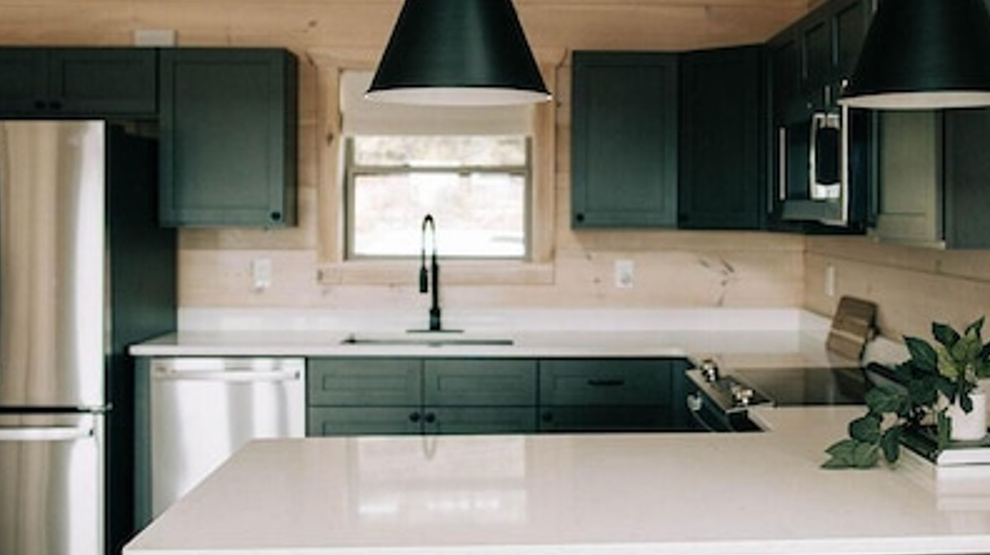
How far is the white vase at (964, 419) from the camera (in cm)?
216.4
